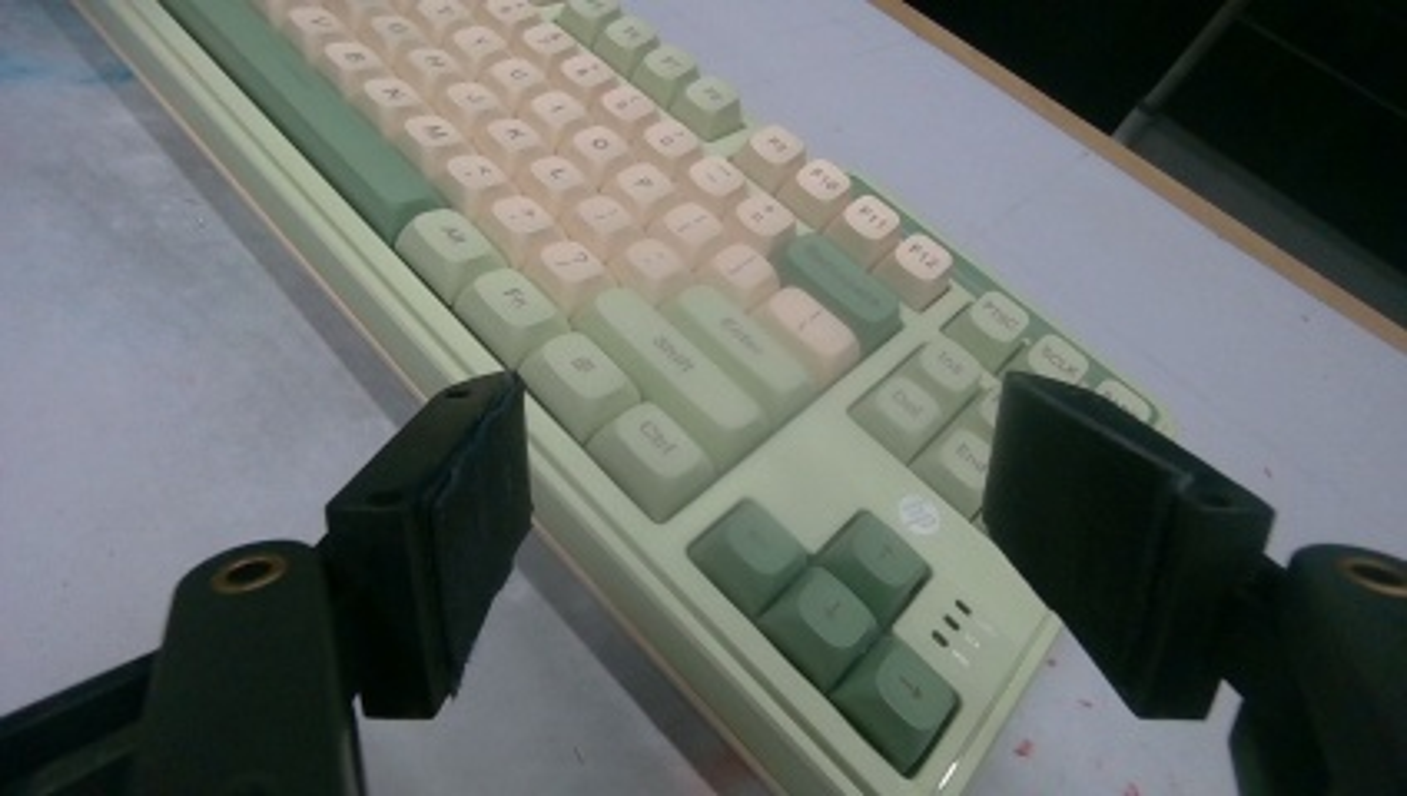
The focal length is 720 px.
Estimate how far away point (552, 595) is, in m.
0.152
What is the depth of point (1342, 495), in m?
0.261
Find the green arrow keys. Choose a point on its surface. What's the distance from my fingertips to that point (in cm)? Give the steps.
Where the fingertips would meet: pixel (759, 439), depth ≈ 11.2 cm
Green arrow keys: pixel (831, 605), depth ≈ 13.6 cm
Ahead = object depth − fingertip depth = 13.6 − 11.2 = 2.4 cm
Right of the fingertips ≈ 1.6 cm
Down from the fingertips ≈ 3.3 cm
Total distance = √(ahead² + right² + down²) = √(2.4² + 1.6² + 3.3²) = 4.4 cm
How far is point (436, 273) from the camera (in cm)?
16.6
